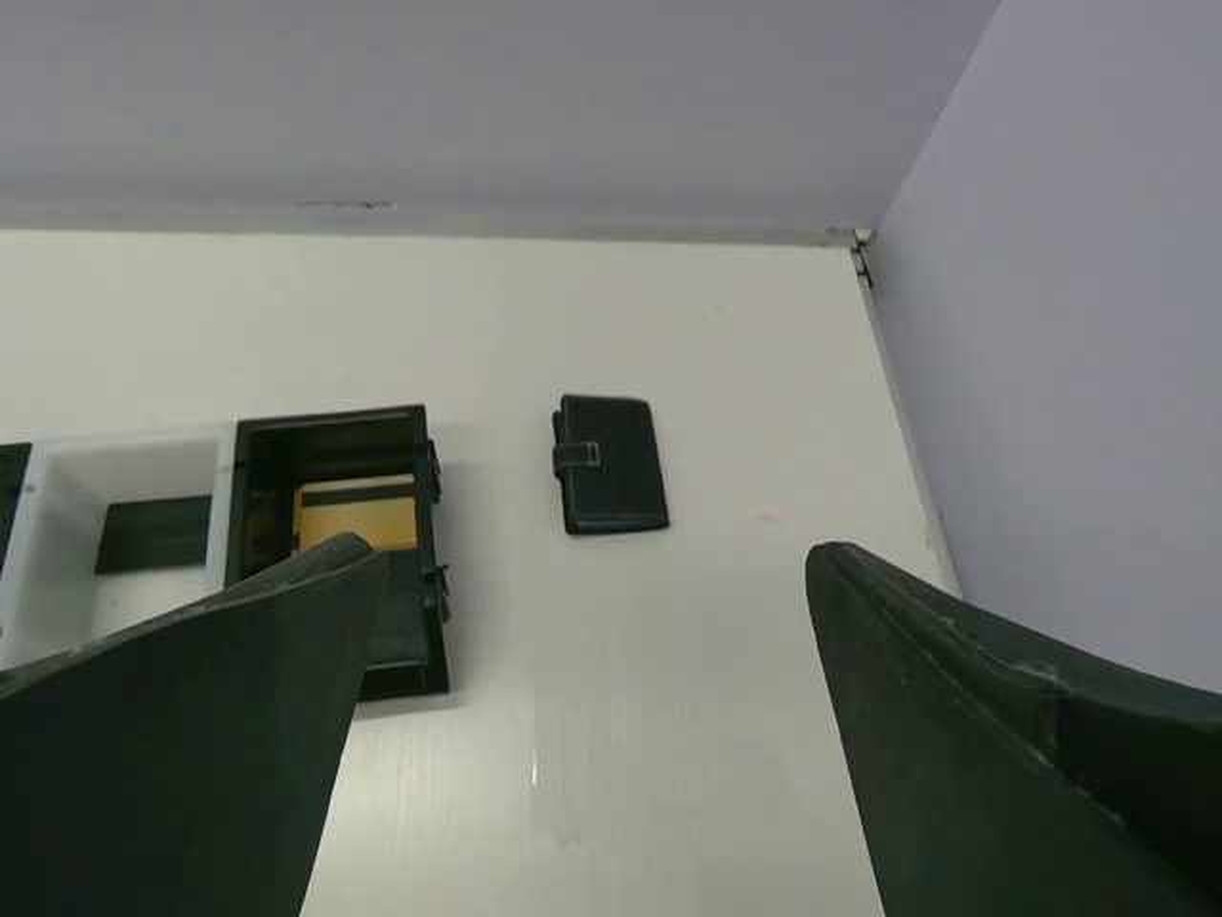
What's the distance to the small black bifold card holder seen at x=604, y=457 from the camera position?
In this image, the depth of the small black bifold card holder seen at x=604, y=457 is roughly 56.0 centimeters.
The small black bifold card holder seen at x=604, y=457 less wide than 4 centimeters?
Nope
